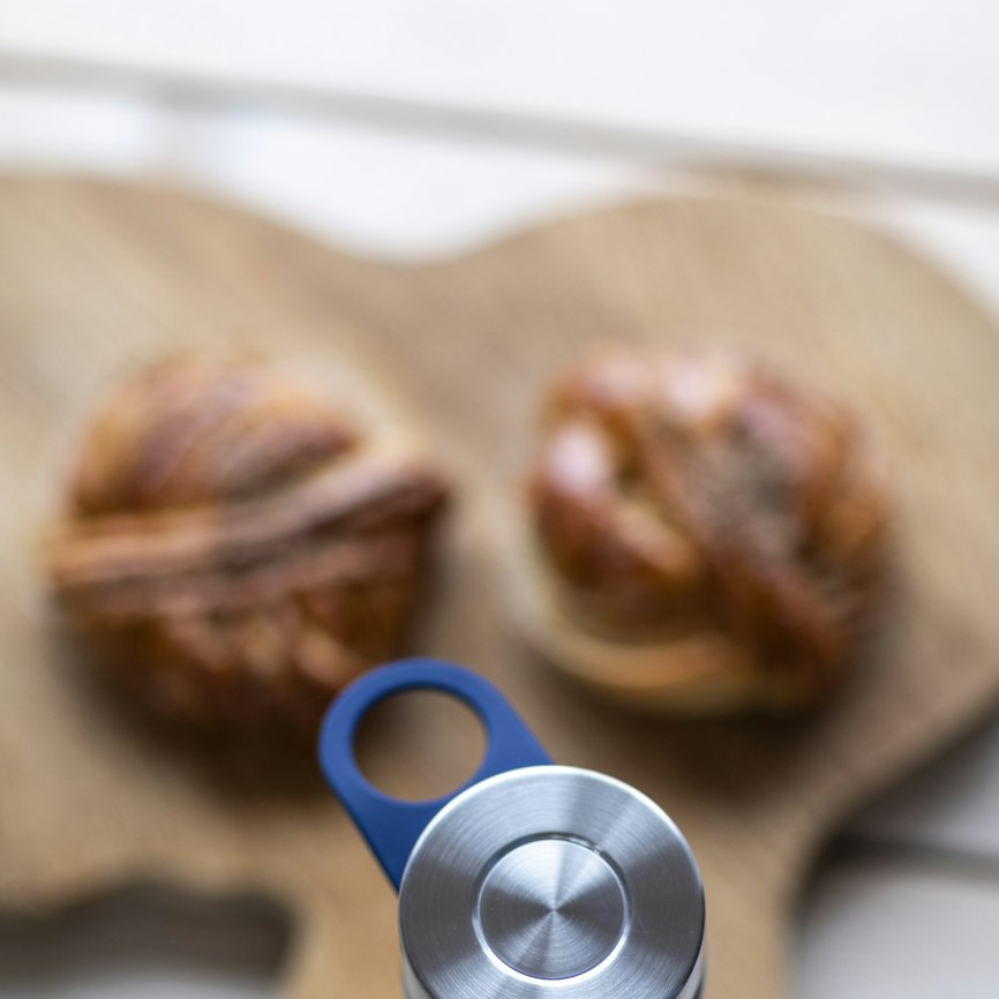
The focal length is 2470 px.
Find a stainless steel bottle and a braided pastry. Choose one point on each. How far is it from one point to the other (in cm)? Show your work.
Stainless steel bottle: at (540, 994), depth ~ 51.4 cm
Braided pastry: at (241, 543), depth ~ 70.2 cm
Offset across the image ~ 14.6 cm
Depth offset = 70.2 - 51.4 = 18.8 cm
Straight-line distance = sqrt(offset across the image**2 + depth offset**2) = sqrt(14.6**2 + 18.8**2) = 23.8 cm
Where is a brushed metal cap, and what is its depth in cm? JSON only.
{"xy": [553, 928], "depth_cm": 51.5}
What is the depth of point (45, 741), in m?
0.730
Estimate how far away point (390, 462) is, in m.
0.712
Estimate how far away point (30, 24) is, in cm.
82.4
